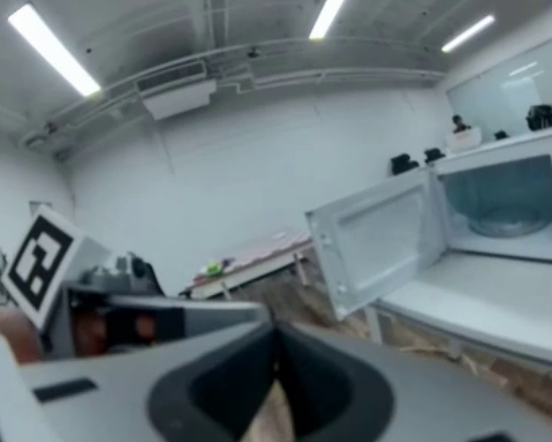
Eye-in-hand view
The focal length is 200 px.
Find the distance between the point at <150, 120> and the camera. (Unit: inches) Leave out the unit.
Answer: 108.2
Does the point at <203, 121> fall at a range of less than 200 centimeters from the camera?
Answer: no
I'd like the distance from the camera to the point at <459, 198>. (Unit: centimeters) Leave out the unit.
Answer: 49.4
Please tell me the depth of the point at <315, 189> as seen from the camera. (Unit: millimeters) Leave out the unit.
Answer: 3230
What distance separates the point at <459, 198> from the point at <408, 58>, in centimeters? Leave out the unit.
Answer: 531.3
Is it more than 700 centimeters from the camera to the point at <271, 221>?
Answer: no
